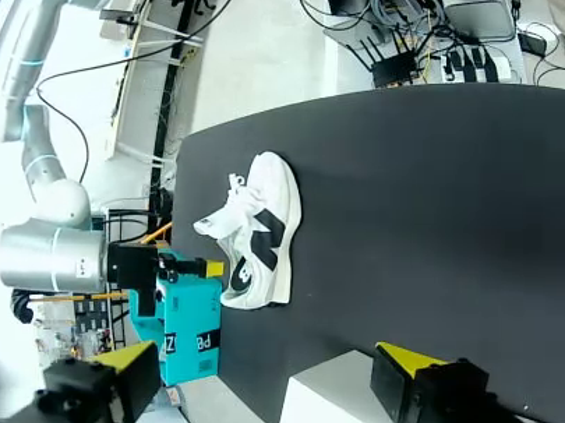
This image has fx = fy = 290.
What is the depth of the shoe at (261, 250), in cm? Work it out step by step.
True span ~ 26.3 cm
Edge pixels: (233, 173), (282, 305)
Span in the image = sqrt((282 - 233)**2 + (305 - 173)**2) = 141 px
Distance from the camera = focal length * true span / span in the image = 290 * 26.3 / 141 = 54.1 cm
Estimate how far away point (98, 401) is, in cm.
6.3
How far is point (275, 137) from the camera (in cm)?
56.8
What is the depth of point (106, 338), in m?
2.96
